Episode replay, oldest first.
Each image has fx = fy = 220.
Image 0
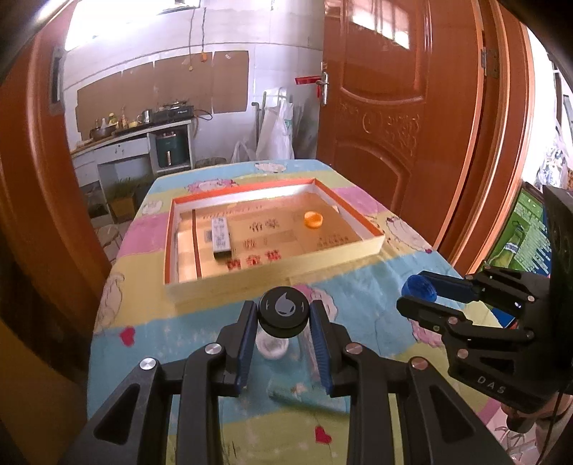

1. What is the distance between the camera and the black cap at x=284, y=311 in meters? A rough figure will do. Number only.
0.12
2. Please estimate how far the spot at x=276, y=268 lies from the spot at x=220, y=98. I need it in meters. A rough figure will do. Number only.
2.06
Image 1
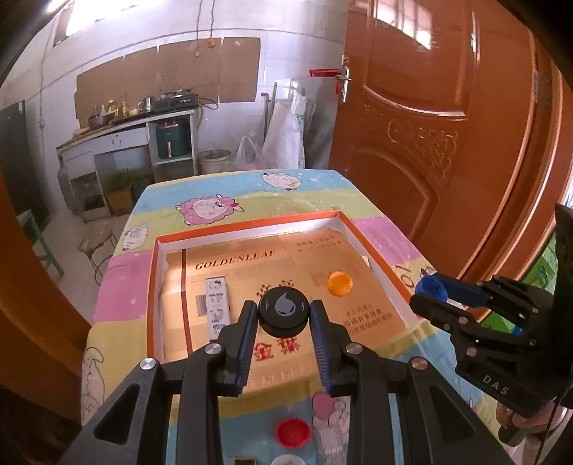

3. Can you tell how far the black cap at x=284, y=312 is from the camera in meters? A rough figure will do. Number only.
0.12
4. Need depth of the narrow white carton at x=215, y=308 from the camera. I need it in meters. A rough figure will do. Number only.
0.22
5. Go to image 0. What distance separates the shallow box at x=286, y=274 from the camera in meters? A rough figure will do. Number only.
0.26
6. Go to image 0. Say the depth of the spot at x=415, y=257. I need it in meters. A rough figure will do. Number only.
0.31
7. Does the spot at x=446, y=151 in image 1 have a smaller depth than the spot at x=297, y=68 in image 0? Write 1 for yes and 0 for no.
1
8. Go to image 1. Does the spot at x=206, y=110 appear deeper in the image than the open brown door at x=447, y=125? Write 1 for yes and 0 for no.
1
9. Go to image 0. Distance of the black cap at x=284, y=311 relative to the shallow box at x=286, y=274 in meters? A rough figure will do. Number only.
0.15
